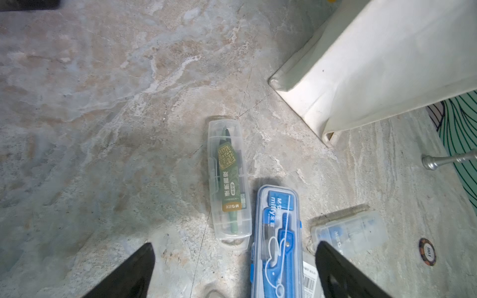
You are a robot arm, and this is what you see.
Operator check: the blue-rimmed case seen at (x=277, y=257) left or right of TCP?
right
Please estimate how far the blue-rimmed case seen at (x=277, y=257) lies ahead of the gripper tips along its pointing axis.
48mm
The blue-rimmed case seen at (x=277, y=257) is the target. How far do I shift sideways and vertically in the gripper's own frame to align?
right: 44mm, down: 83mm
